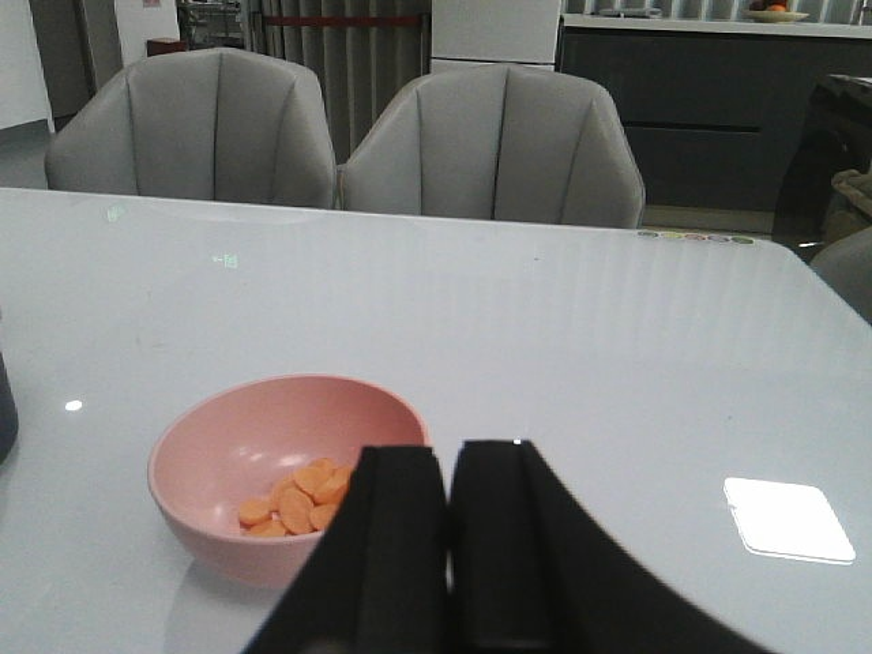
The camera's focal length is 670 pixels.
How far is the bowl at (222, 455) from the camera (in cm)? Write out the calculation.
True size ≈ 13.2 cm
Opposite edges: (185, 548), (355, 378)
Apparent size = √((355 − 185)² + (548 − 378)²) = 240 px
Depth = focal length × true size ÷ apparent size = 670 × 13.2 ÷ 240 = 36.9 cm
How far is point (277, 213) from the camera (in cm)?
88.7
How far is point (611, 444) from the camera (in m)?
0.450
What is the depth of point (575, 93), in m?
1.109
